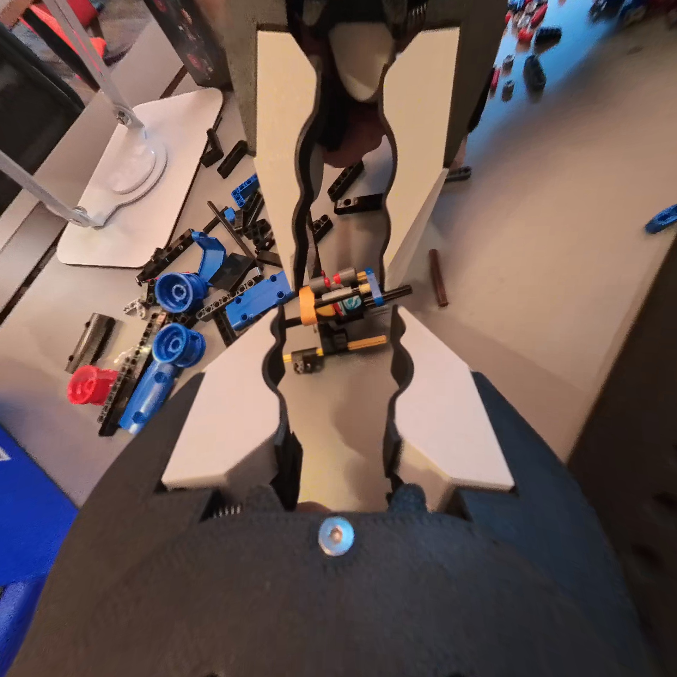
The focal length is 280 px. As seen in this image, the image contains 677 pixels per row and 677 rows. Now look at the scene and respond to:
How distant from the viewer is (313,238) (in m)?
0.17

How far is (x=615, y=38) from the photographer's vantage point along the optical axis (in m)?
0.19

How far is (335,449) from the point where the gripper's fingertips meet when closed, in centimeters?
8.4

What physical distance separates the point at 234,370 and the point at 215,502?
0.134 ft

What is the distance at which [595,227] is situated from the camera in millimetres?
162

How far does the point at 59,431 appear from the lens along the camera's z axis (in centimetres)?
24.4

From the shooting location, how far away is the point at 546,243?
168 millimetres

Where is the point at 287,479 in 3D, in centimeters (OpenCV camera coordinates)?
(-3.0, 8.2, 16.6)

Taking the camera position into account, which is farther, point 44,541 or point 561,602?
point 44,541

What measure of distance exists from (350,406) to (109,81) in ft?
1.34

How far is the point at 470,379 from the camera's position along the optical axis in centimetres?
8.8

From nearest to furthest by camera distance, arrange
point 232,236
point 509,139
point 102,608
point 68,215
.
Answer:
point 102,608
point 509,139
point 232,236
point 68,215

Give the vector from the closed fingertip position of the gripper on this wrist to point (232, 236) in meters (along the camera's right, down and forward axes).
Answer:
(-0.090, -0.071, 0.089)

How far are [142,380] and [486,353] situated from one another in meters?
0.25

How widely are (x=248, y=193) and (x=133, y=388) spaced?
19.1 cm

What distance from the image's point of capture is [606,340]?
0.14 metres

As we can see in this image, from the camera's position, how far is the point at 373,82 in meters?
0.12

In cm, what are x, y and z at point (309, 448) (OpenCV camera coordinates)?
(-1.8, 6.8, 17.5)

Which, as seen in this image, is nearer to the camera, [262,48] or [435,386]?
[435,386]

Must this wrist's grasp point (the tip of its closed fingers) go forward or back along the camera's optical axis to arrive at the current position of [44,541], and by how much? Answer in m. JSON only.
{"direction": "forward", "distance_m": 0.020}

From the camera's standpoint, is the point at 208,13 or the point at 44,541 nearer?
the point at 44,541

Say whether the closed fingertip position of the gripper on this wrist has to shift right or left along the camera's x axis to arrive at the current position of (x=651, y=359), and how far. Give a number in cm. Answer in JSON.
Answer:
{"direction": "right", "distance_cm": 14.0}

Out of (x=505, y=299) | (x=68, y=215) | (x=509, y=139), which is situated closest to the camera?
(x=505, y=299)

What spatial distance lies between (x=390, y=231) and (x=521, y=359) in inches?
3.96

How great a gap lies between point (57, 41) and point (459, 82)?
6.781ft

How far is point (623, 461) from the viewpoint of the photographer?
11.8 cm

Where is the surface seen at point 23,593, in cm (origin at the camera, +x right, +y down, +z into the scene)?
(-16.1, 13.0, 14.5)
